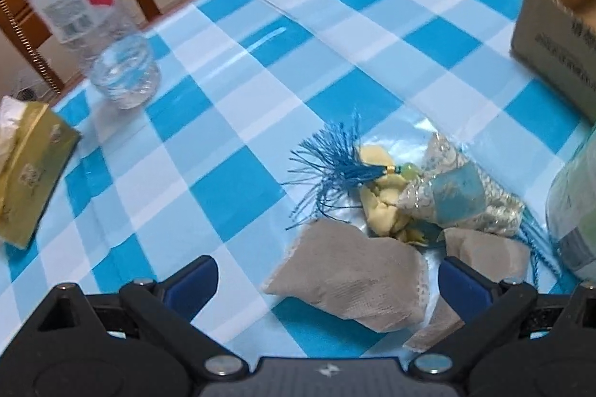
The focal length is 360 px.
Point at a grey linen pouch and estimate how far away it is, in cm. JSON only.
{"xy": [347, 273], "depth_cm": 17.8}
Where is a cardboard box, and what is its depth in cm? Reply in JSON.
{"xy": [565, 16], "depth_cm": 20.4}
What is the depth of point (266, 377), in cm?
5.5
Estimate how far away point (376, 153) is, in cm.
23.8
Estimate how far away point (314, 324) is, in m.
0.203
